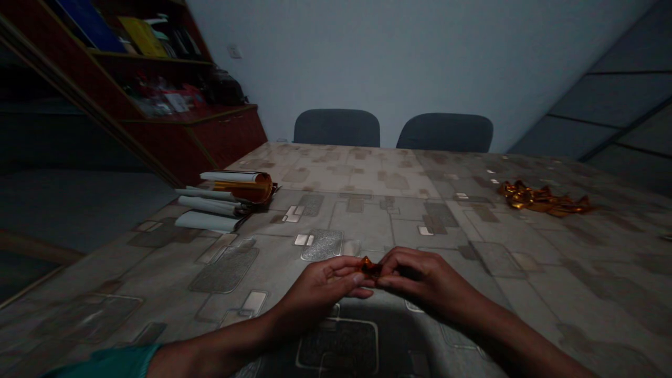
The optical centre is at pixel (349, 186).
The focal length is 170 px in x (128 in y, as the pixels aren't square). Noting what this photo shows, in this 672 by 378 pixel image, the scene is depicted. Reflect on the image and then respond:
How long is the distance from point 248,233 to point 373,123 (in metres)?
0.71

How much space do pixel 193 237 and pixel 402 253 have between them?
1.207 feet

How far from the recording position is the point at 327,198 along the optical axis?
0.41 m

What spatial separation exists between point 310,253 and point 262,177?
257mm

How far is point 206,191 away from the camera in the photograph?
0.31m

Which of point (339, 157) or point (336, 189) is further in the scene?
point (339, 157)

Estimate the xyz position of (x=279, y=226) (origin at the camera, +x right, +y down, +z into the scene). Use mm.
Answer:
(-141, 107, 334)

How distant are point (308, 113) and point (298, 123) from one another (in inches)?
2.84

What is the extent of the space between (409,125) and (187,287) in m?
0.91

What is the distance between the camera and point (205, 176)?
37.5 cm

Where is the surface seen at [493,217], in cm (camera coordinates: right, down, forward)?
(33.0, 9.3, 37.7)

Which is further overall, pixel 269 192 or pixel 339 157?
pixel 339 157

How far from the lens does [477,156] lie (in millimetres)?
688

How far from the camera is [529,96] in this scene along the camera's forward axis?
1438mm

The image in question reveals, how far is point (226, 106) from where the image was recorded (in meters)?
1.47

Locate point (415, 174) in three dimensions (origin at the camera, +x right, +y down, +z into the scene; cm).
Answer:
(21.7, -5.4, 53.5)

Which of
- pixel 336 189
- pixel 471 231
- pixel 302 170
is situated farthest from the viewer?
pixel 302 170

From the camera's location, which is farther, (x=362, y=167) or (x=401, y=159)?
(x=401, y=159)

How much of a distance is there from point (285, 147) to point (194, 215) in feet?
1.53

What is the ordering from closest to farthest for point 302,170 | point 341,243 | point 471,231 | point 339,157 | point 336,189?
point 341,243
point 471,231
point 336,189
point 302,170
point 339,157

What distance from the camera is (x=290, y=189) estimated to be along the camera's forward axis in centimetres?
44.0

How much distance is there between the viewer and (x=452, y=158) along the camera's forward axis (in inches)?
25.86

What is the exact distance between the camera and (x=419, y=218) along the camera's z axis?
1.200 ft
